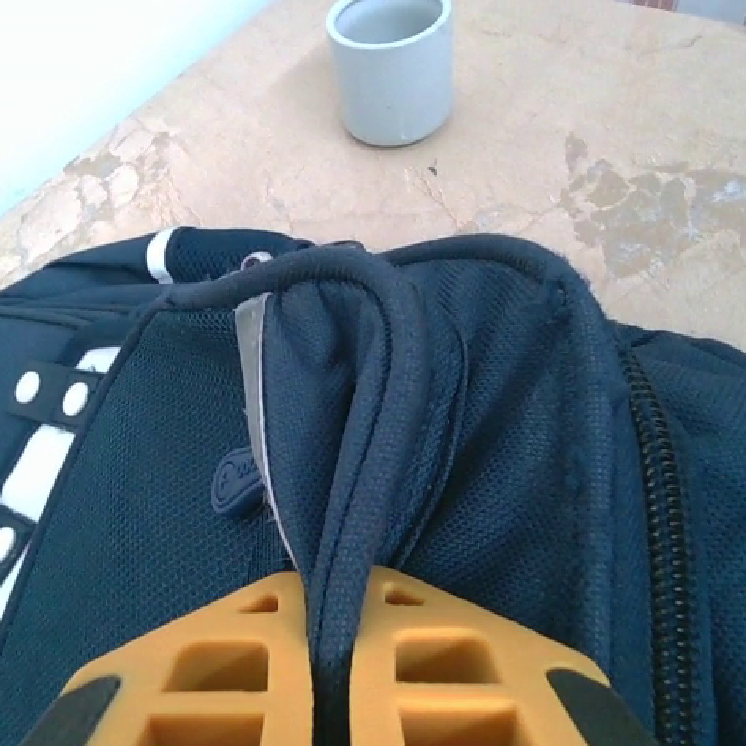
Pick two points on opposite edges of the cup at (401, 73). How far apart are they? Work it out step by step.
Physical size ≈ 7.2 cm
Edge pixels: (335, 73), (451, 73)
Apparent size = 451 - 335 = 116 px
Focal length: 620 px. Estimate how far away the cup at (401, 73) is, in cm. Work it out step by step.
Depth = focal length * physical size / apparent size = 620 * 7.2 / 116 = 38.5 cm
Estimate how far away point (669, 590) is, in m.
0.097
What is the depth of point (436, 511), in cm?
10.5
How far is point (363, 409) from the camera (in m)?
0.086
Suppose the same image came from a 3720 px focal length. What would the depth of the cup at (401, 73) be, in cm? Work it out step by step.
Depth = focal length * physical size / apparent size = 3720 * 7.2 / 116 = 230.9 cm
